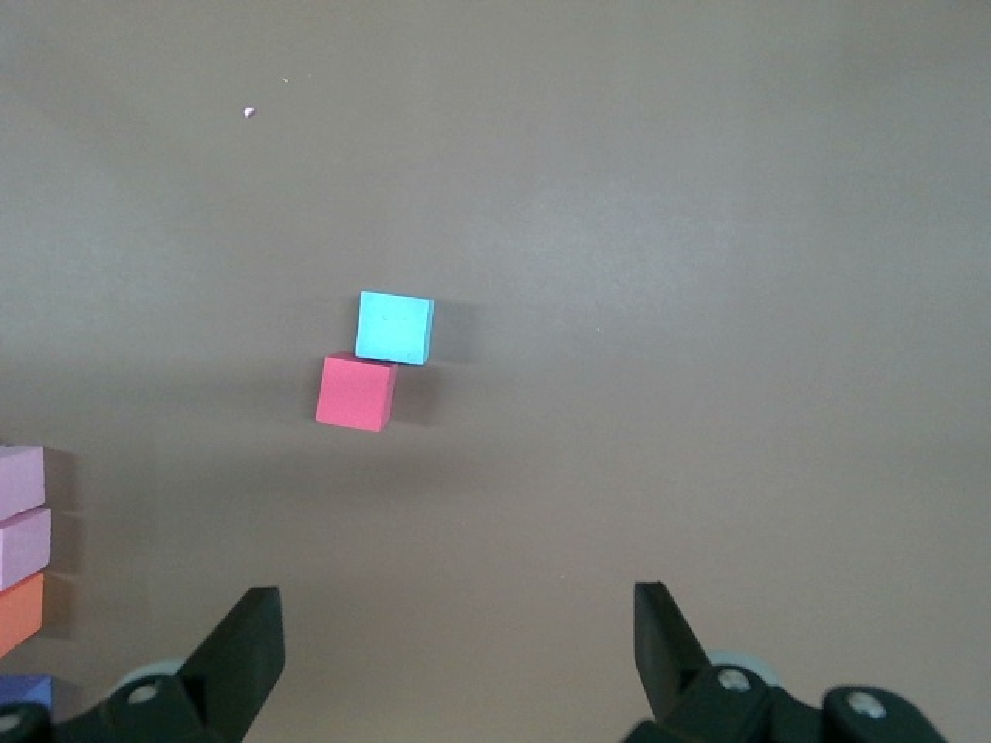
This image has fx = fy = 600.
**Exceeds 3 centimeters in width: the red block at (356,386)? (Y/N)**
Y.

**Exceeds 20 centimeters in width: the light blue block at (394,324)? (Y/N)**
N.

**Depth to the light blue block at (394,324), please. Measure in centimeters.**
53.1 centimeters, roughly.

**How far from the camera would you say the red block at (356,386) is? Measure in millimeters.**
Roughly 536 millimeters from the viewpoint.

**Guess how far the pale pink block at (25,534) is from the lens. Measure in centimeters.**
The camera is 57.2 centimeters from the pale pink block at (25,534).

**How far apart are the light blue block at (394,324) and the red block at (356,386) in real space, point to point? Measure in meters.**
About 0.065 meters apart.

